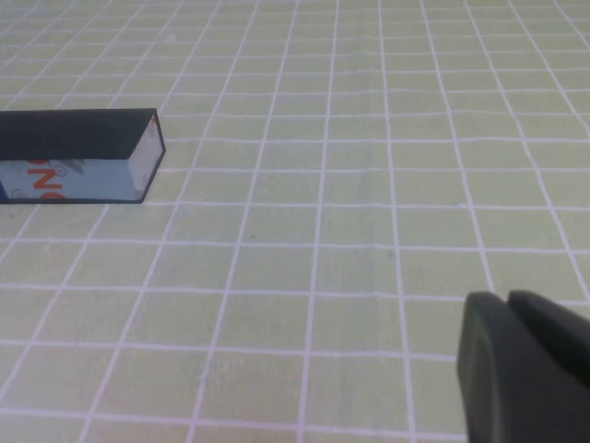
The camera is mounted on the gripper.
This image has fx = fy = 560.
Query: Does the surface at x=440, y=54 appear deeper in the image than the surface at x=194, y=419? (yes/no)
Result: Yes
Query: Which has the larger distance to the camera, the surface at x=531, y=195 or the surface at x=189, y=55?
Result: The surface at x=189, y=55
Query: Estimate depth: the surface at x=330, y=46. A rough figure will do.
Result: About 0.55 metres
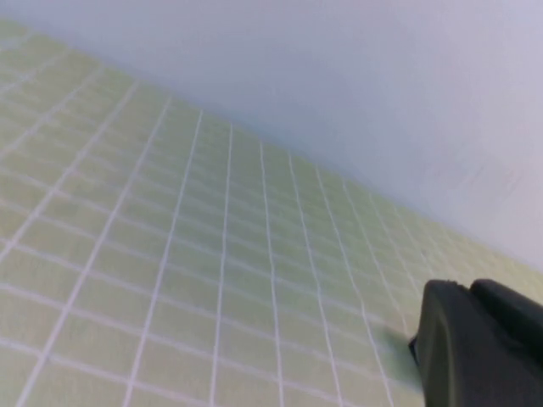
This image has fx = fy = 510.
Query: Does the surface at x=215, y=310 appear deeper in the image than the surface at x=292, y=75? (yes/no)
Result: No
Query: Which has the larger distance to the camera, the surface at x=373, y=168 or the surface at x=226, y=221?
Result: The surface at x=373, y=168
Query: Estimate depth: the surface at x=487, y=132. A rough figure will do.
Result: About 0.79 metres
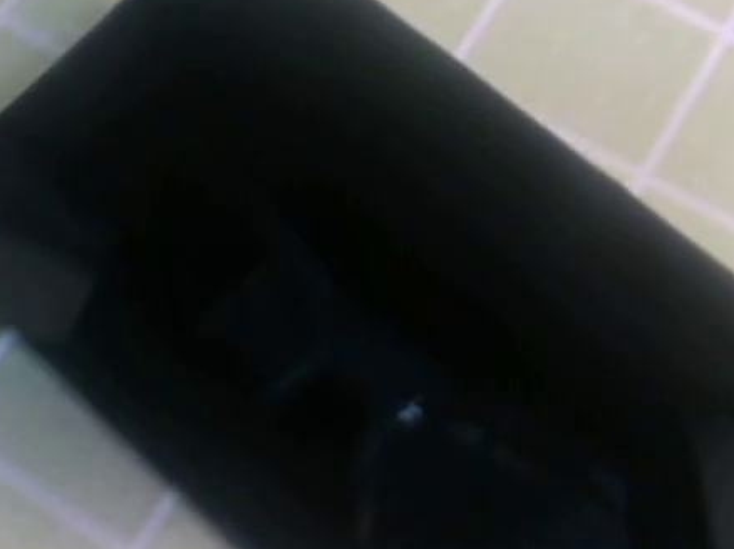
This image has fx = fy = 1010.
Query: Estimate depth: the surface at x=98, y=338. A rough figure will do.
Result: About 0.21 metres
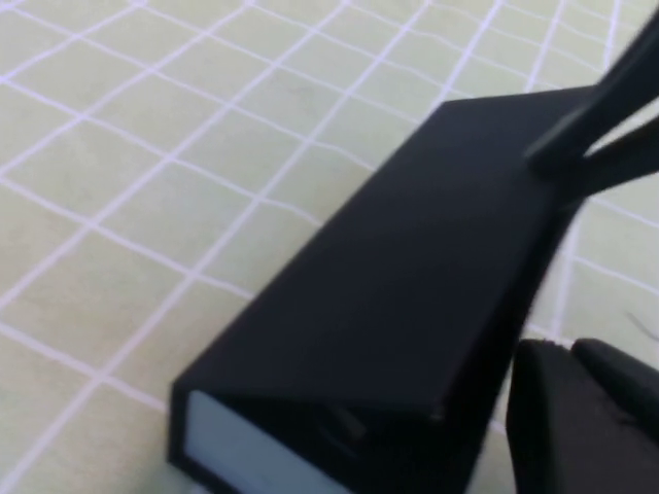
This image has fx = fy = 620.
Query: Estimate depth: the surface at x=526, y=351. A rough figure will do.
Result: About 0.11 metres
